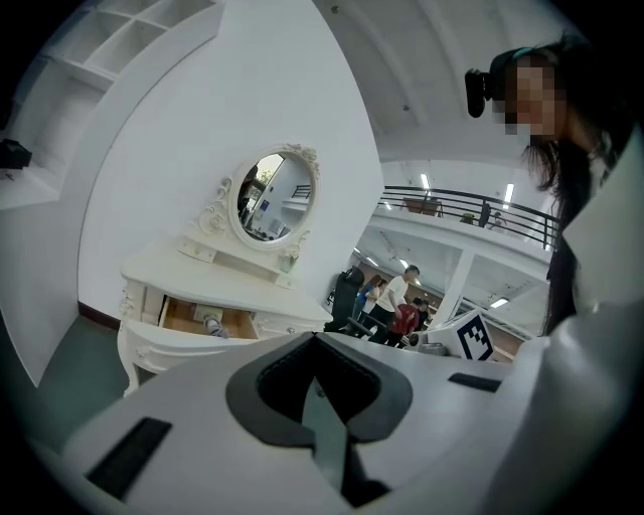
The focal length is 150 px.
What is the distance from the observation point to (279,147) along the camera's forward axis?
71.6 cm

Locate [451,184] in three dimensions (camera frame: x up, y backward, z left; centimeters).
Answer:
(210.8, -332.5, -380.7)

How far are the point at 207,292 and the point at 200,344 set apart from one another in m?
0.204

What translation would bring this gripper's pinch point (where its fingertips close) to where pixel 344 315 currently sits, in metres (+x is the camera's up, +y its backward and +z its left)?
(-0.539, -1.360, -0.244)

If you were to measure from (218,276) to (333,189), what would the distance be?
920mm

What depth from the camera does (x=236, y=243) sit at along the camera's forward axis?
77.6cm

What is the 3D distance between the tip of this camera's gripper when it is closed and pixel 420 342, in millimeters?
142

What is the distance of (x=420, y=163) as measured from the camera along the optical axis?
3.557 metres

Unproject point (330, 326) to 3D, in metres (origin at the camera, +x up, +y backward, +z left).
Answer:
(-0.675, -1.396, -0.105)

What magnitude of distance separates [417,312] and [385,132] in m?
4.742

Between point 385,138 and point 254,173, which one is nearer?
point 254,173

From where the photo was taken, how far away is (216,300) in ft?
1.413

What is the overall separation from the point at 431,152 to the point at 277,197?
435.9 centimetres

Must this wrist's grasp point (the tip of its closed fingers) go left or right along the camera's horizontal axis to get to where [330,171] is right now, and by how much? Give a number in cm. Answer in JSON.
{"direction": "right", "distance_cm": 6.8}

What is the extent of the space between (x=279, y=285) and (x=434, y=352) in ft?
2.819

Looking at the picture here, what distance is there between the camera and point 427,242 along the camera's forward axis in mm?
2961

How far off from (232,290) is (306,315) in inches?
14.36

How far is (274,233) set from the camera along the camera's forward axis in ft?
3.057

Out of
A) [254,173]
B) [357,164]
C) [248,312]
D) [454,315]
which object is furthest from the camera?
[454,315]

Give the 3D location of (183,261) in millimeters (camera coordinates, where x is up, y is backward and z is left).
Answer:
(-16, -497, 556)

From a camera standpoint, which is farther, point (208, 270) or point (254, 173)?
point (254, 173)

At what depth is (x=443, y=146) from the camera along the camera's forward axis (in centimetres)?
259.2

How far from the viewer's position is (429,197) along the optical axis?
2797 mm

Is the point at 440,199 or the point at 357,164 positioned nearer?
the point at 357,164

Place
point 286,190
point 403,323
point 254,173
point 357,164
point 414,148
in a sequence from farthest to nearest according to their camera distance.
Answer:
point 414,148 → point 403,323 → point 357,164 → point 286,190 → point 254,173

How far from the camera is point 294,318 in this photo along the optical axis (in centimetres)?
67.9

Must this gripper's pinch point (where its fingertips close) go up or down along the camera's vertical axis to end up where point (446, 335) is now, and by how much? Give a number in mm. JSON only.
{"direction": "down", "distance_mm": 33}
